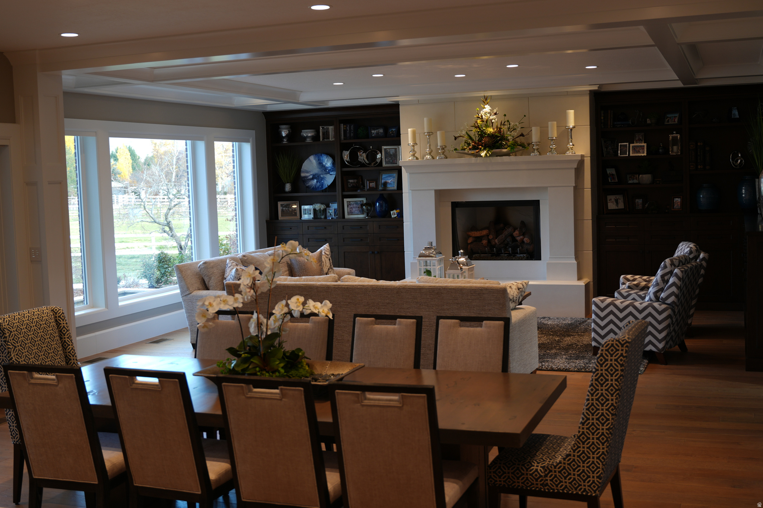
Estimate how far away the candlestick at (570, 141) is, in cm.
1111.4
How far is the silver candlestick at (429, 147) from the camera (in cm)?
1177.4
